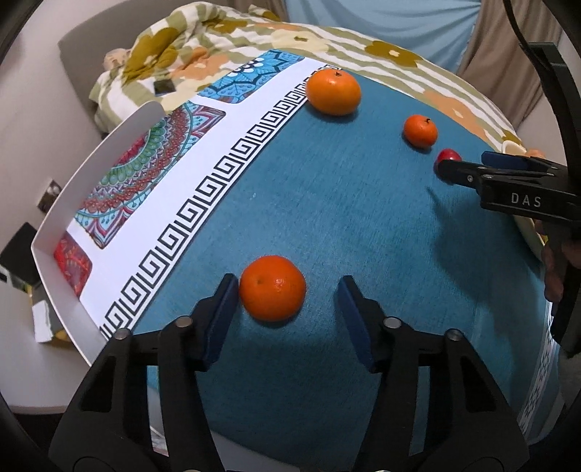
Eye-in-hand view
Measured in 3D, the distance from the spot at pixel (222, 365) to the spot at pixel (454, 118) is 87 cm.
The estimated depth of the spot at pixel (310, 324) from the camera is 13 cm.
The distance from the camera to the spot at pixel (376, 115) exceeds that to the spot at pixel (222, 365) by 11 cm.
